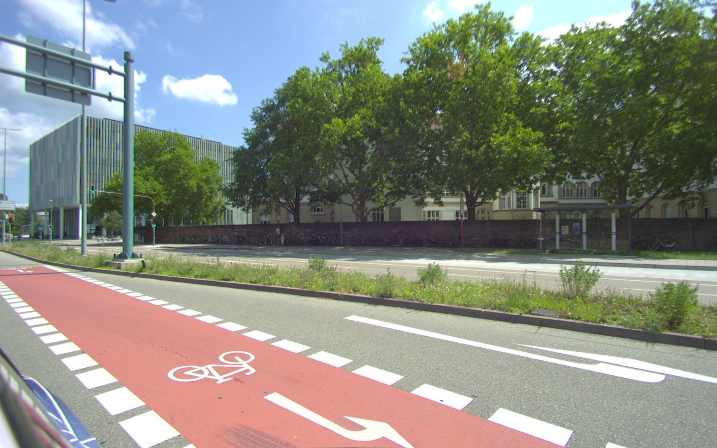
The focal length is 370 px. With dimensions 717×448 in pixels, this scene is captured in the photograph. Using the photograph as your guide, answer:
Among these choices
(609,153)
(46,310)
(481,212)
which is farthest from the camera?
(481,212)

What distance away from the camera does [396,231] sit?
32.9 metres

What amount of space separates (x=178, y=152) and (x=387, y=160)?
3369 centimetres

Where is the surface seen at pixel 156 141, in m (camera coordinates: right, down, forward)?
(-28.01, -11.30, 53.09)

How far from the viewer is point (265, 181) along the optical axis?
113 feet

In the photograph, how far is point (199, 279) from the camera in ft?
32.9

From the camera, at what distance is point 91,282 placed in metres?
10.5

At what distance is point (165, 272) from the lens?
1112 centimetres

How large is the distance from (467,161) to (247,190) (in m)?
21.5

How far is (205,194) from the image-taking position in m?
52.4

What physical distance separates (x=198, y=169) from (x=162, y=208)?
7.59 m

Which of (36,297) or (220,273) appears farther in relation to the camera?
(220,273)

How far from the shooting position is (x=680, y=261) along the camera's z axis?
15.8 metres

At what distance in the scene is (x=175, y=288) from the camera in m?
9.29

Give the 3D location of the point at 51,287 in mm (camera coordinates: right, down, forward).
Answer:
(-7840, 1638, 9691)

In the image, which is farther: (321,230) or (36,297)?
(321,230)

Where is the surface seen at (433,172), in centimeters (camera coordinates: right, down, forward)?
(700, -425, 3242)

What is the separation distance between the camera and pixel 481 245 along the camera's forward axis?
29.9 m

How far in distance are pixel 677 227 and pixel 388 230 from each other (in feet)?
67.6

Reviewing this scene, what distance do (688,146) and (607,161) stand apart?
581 centimetres

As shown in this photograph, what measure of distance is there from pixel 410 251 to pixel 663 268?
15193 mm

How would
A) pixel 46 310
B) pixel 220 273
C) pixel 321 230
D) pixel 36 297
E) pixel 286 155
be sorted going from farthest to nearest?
pixel 321 230
pixel 286 155
pixel 220 273
pixel 36 297
pixel 46 310

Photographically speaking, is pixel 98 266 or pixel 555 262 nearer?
pixel 98 266
